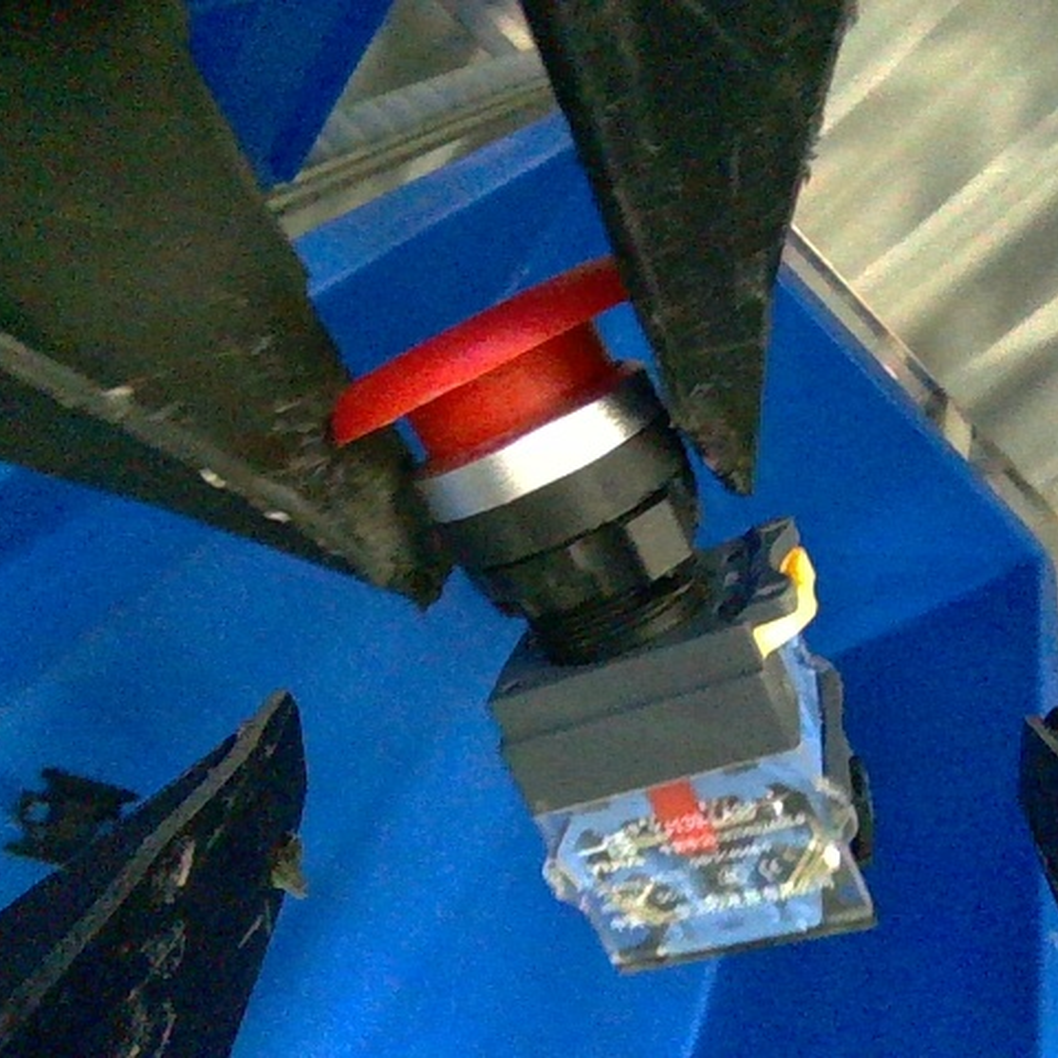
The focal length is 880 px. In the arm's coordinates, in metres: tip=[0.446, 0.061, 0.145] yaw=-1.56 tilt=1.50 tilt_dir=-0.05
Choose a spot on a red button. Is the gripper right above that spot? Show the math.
Red button: at (629, 660)
Spot straight below the gripper: (653, 736)
Error right in the image ≈ -0.011 m
Error up in the image ≈ -0.002 m
Image right, in the arm's axes = (cos(yaw), sin(yaw)) = (cos(-1.56), sin(-1.56)) = (0.011, -1.000)
Image up, in the arm's axes = (-sin(yaw), cos(yaw)) = (1.000, 0.011)
Move = error right * image right + error up * image up = -0.011 * (0.011, -1.000) + (-0.002) * (1.000, 0.011) = (-0.002, 0.011) m
Target = tip + move = (0.446, 0.061) + (-0.002, 0.011) = (0.444, 0.072) m
Length of the move = sqrt((-0.002)^2 + 0.011^2) = 0.011 m
Lined up (within 0.02 m)? 0.011 < 0.02, so yes
